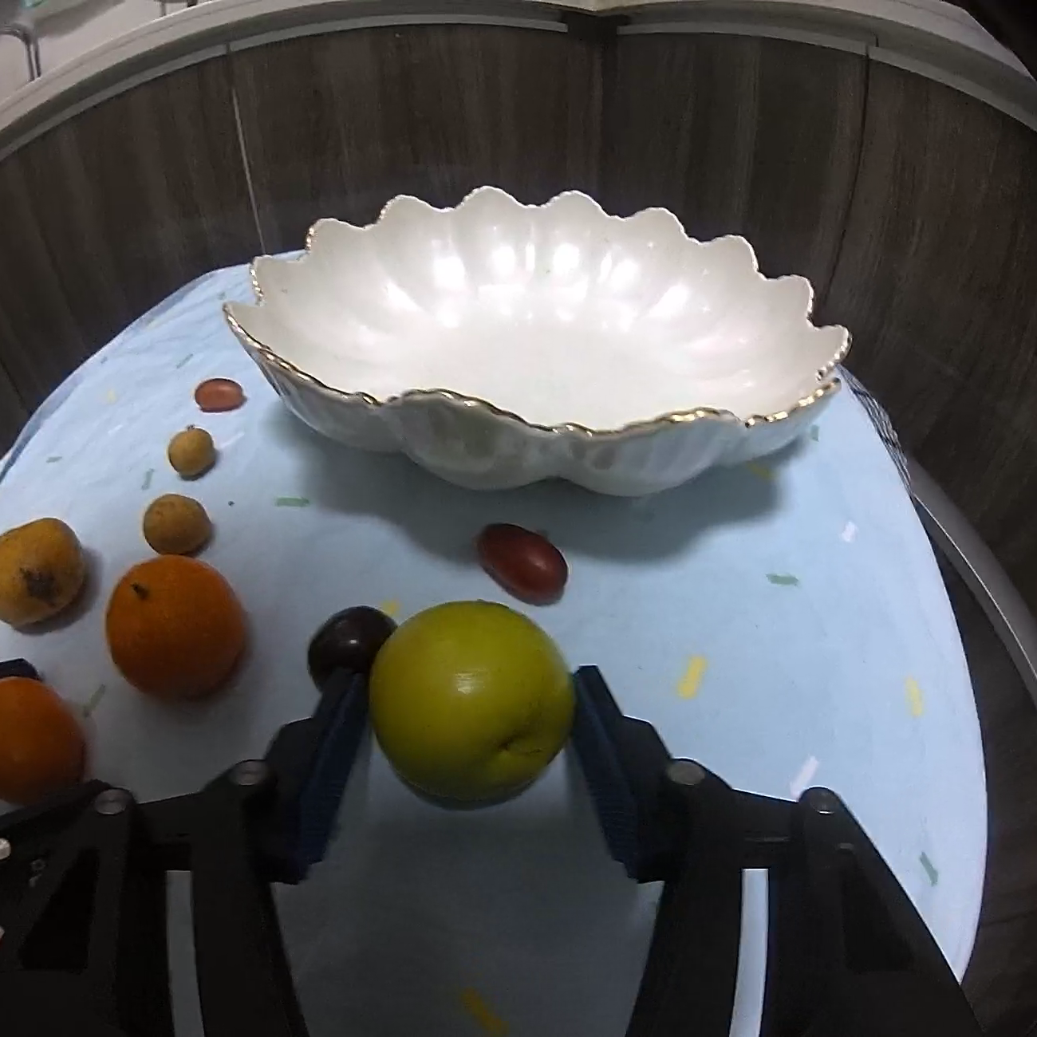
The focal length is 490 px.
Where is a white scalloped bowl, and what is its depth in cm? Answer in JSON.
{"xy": [499, 340], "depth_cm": 25.4}
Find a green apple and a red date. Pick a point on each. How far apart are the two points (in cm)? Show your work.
Green apple: at (468, 689), depth ≈ 9.4 cm
Red date: at (518, 556), depth ≈ 15.3 cm
Difference across the image ≈ 3.0 cm
Depth difference = 15.3 - 9.4 = 5.9 cm
Distance = sqrt(difference across the image^2 + depth difference^2) = sqrt(3.0^2 + 5.9^2) = 6.6 cm
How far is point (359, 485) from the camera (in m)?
0.19
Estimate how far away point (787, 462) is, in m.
0.19
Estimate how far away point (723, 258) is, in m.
0.23
